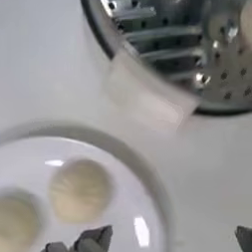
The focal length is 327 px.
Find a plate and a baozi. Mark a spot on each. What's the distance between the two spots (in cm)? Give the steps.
Plate: at (38, 154), depth ≈ 41.0 cm
Baozi: at (80, 190), depth ≈ 41.3 cm
Difference across the image ≈ 6.9 cm
Depth difference = 41.3 - 41.0 = 0.3 cm
Straight-line distance = sqrt(difference across the image^2 + depth difference^2) = sqrt(6.9^2 + 0.3^2) = 6.9 cm
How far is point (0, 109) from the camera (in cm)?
41.0
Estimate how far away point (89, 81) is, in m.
0.432
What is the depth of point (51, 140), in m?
0.414
